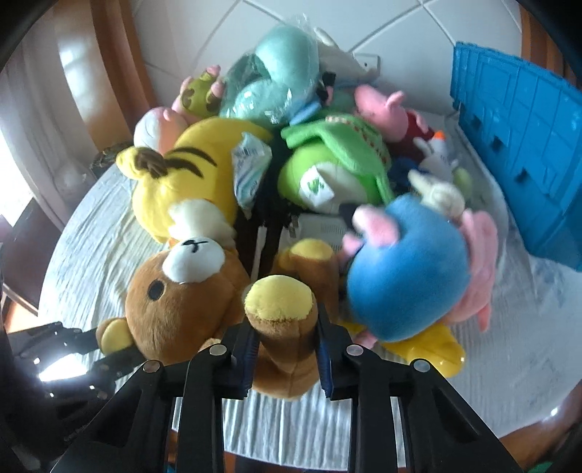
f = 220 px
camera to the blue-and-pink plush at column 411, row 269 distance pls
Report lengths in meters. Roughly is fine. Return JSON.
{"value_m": 0.12}
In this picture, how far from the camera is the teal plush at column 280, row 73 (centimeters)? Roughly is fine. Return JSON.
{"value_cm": 27}
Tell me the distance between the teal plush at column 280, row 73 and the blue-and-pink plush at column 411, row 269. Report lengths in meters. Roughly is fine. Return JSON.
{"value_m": 0.33}
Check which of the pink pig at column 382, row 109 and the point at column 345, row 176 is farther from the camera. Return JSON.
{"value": "pink pig at column 382, row 109"}
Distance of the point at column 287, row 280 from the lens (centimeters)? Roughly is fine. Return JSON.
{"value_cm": 10}
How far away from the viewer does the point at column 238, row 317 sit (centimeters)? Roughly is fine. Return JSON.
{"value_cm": 14}
